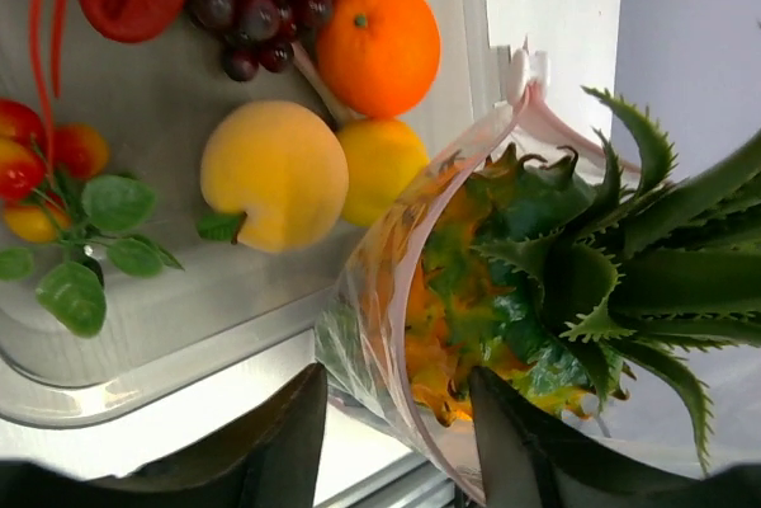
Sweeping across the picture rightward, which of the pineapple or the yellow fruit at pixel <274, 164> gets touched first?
The yellow fruit

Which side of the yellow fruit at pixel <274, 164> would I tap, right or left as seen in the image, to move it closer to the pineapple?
Left

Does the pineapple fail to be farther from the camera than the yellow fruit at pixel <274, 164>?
Yes

